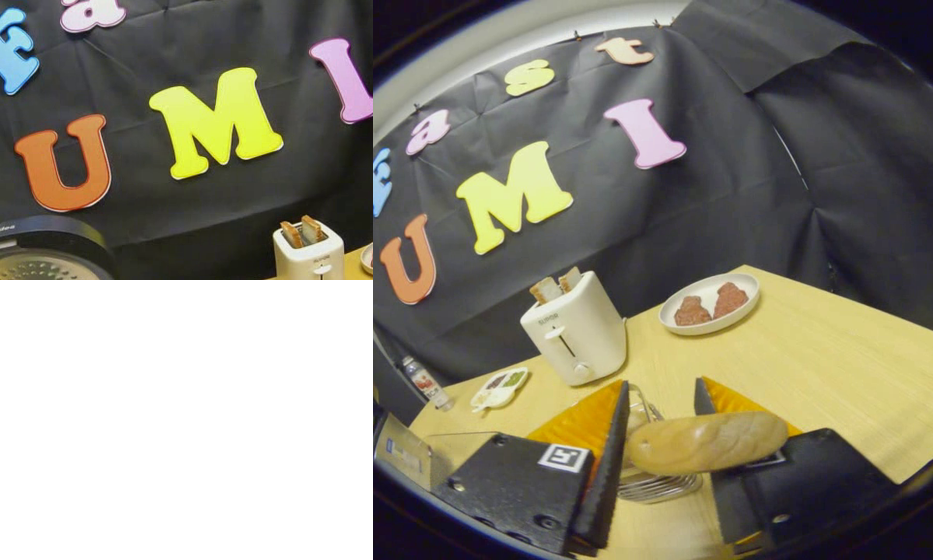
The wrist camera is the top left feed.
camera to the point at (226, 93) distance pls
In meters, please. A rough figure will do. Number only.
0.87
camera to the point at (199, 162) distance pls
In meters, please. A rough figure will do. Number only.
0.85
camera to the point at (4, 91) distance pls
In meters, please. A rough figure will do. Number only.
0.92
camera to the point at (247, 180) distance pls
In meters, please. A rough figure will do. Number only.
0.83
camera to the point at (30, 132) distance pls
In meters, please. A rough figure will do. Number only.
0.88
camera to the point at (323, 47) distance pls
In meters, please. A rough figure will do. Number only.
0.86
